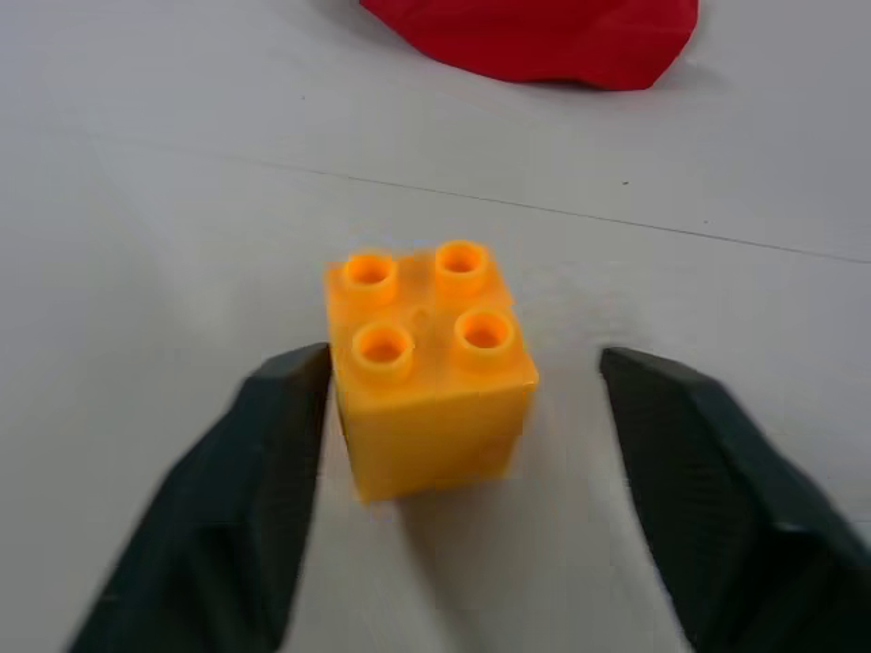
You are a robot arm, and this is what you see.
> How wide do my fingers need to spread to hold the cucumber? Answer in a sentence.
I can't answer that: there isn't a cucumber in the photo.
